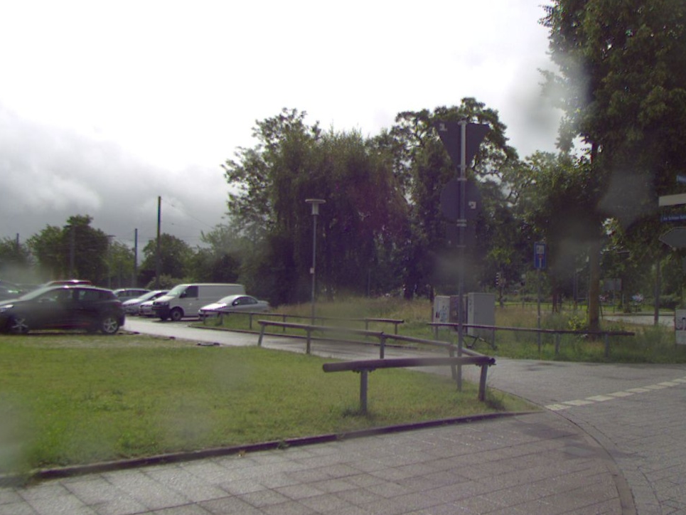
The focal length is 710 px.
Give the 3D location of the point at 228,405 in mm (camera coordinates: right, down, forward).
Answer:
(-1237, 1542, 7593)

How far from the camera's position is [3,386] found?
838cm

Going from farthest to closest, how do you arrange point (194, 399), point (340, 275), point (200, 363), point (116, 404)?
point (340, 275) > point (200, 363) > point (194, 399) > point (116, 404)

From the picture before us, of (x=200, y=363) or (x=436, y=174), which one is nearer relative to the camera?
(x=200, y=363)

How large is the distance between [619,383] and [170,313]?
95.8 feet

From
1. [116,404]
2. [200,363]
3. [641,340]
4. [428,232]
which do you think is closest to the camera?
[116,404]

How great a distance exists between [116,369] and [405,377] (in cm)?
445

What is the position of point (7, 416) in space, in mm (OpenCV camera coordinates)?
(-3031, 1382, 6383)

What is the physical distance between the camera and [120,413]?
6.87 metres

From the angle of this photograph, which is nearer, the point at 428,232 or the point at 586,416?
the point at 586,416

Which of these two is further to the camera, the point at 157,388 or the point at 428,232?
the point at 428,232

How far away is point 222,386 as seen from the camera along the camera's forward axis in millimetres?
9025

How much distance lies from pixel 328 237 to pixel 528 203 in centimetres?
2070

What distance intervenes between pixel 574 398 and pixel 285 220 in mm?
32707

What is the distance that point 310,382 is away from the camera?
31.8ft

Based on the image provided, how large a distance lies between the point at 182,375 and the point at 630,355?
1142 centimetres

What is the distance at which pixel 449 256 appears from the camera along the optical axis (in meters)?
37.0

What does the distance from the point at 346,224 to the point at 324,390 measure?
1204 inches

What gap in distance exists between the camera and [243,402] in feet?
25.7

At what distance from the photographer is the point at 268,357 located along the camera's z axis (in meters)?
13.8

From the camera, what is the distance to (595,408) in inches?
351

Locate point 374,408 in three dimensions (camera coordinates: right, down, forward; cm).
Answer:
(34, 158, 757)

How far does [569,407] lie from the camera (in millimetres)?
8844
